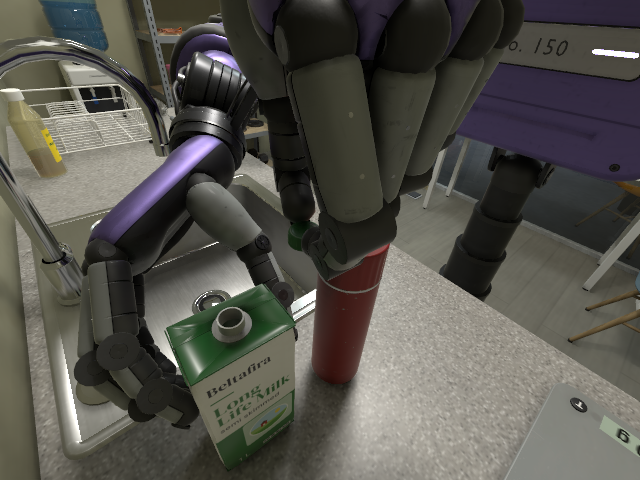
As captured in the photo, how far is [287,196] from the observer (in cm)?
23.4

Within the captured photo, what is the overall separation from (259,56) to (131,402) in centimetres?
28.0

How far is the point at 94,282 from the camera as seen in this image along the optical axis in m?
0.23

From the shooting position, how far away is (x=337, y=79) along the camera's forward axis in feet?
0.34

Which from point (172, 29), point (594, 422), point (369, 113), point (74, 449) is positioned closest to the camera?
point (369, 113)

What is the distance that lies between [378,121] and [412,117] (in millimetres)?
14

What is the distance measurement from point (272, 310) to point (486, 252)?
0.82m

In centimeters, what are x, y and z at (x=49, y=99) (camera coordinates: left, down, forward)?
(179.2, -93.1, 195.5)

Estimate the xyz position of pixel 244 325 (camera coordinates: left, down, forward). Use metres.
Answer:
(0.061, 0.069, 0.239)

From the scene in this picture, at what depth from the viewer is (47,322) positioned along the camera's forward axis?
1.470 ft

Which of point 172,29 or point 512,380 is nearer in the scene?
point 512,380

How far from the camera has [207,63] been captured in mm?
361

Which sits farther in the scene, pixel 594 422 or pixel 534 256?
pixel 534 256

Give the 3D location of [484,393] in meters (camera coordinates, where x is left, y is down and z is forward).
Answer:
(-0.225, 0.210, 0.404)

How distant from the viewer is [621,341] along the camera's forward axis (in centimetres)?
159.2

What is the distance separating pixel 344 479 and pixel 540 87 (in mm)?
749

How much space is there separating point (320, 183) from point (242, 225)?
192mm

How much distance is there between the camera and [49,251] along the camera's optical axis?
428 mm

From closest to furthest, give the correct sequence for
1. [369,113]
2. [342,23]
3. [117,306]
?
[342,23]
[369,113]
[117,306]

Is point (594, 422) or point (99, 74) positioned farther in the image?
point (99, 74)

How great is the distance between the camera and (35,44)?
324 millimetres

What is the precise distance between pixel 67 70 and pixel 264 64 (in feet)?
7.37

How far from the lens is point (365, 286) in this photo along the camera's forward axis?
288 mm
